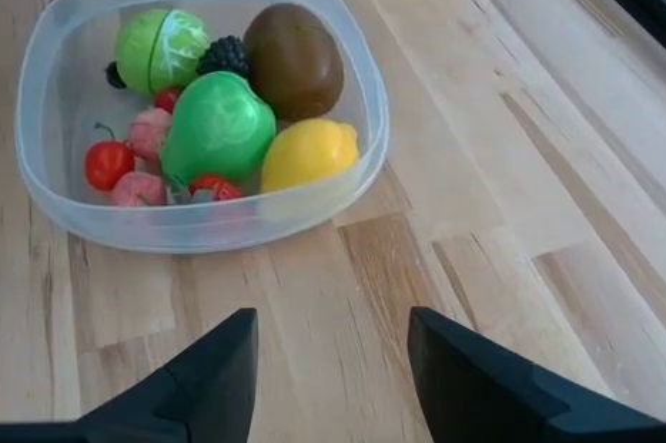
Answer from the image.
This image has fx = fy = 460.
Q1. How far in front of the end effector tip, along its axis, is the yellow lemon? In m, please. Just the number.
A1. 0.113

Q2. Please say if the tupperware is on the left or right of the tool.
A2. left

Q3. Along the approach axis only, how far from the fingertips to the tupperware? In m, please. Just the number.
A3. 0.190

